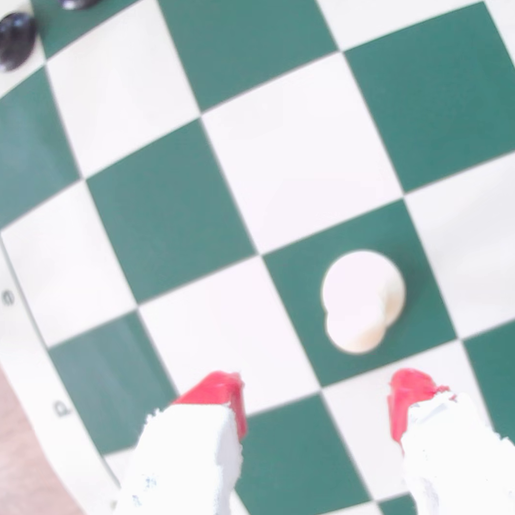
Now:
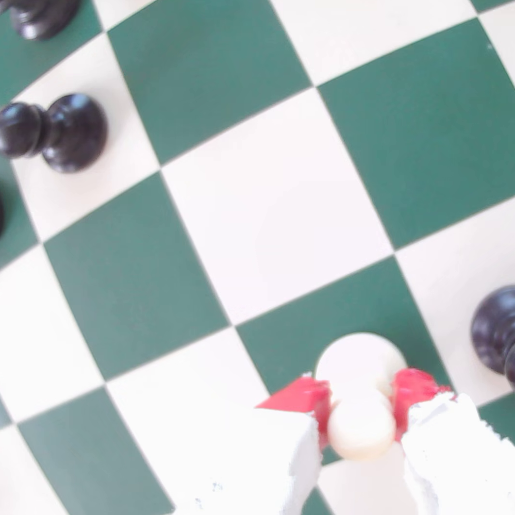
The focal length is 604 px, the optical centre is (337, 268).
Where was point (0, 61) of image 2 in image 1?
out of view
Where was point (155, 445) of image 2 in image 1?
[242, 179]
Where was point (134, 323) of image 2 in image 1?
[239, 57]
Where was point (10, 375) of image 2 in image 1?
[90, 127]
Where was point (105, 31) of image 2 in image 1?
out of view
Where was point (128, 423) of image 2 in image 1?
[217, 157]
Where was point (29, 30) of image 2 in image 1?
out of view
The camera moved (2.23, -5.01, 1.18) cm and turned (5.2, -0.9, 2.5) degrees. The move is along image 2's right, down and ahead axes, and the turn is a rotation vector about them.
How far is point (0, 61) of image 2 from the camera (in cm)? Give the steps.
Same point in image 1: out of view, so can't triangulate
Depth by eye ≈ 12.3 cm
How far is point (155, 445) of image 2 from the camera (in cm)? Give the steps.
Same point in image 1: (242, 179)
Lens distortion: too large to triangulate
Depth by eye ≈ 13.2 cm
